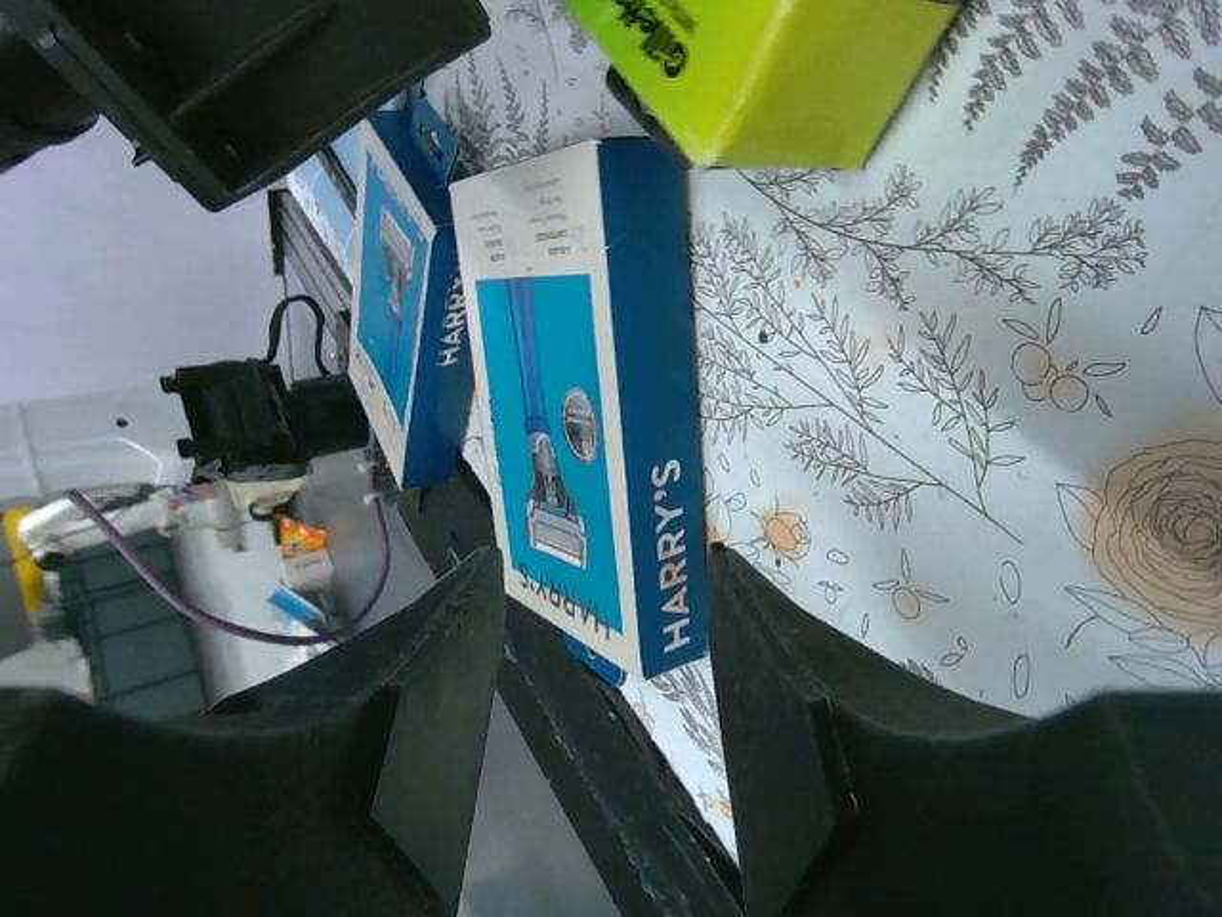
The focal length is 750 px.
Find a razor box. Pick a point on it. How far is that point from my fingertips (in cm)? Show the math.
Where the fingertips would meet: pixel (604, 563), depth ≈ 14.9 cm
Razor box: pixel (569, 234), depth ≈ 25.1 cm
Forward = object depth − fingertip depth = 25.1 − 14.9 = 10.2 cm
Right of the fingertips ≈ -1.3 cm
Down from the fingertips ≈ -9.7 cm
Total distance = √(forward² + right² + down²) = √(10.2² + (-1.3)² + (-9.7)²) = 14.1 cm
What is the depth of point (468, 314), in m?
0.329
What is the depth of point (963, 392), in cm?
18.5
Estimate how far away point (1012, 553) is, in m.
0.184
